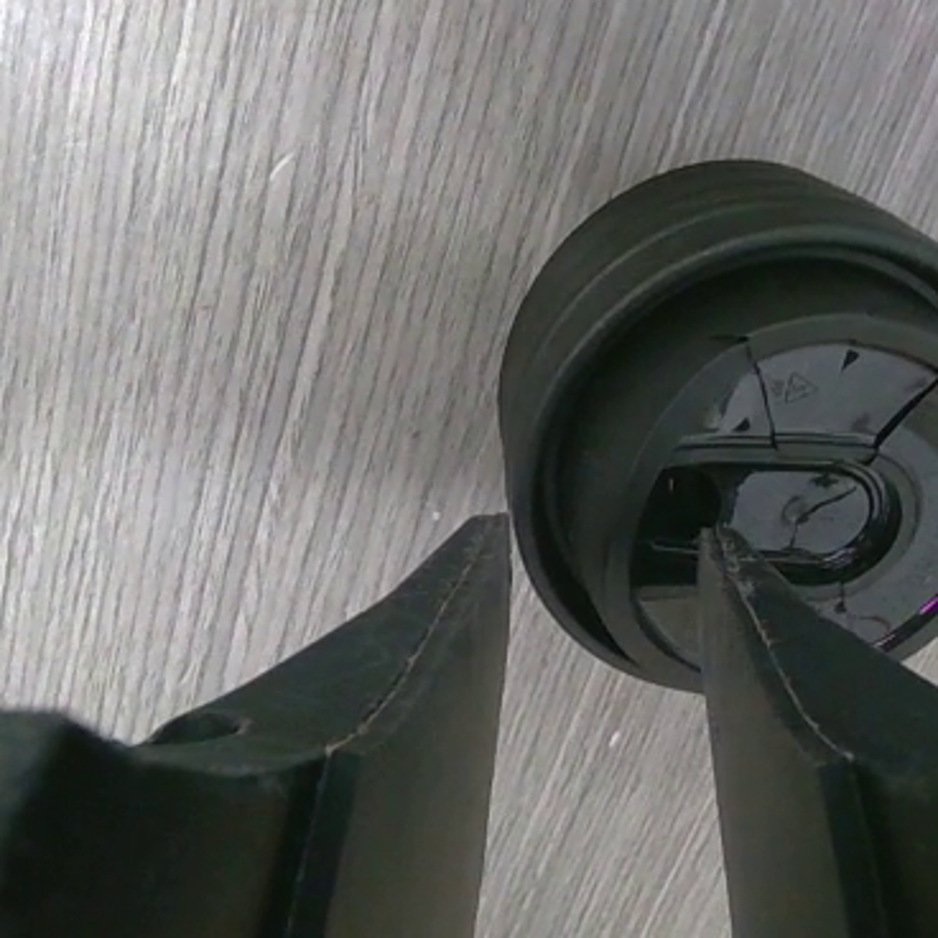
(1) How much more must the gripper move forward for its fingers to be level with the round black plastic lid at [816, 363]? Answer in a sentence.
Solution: The round black plastic lid at [816, 363] lies ahead of the gripper tips, along the gripper axis, by 1.5cm.
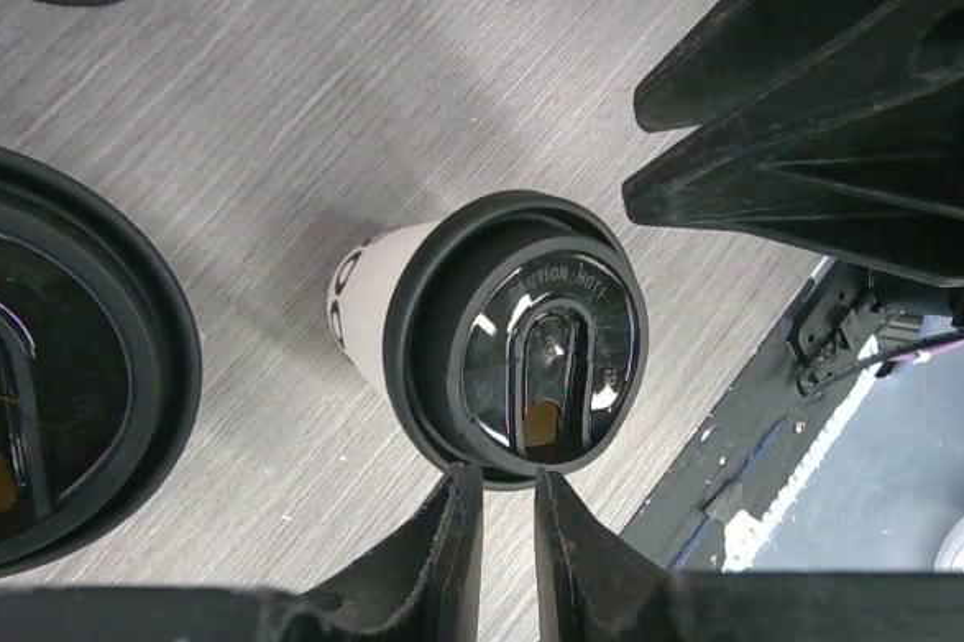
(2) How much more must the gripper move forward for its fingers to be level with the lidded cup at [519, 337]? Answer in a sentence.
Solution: The lidded cup at [519, 337] lies ahead of the gripper tips, along the gripper axis, by 4.0cm.
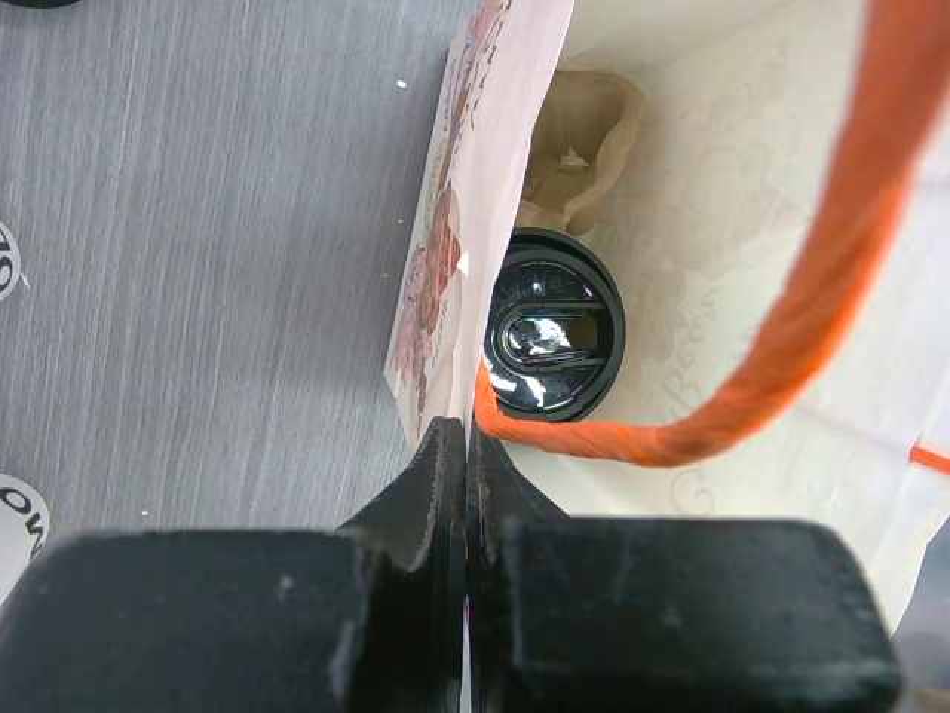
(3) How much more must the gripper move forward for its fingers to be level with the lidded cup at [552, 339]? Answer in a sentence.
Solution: The lidded cup at [552, 339] lies ahead of the gripper tips, along the gripper axis, by 7.6cm.
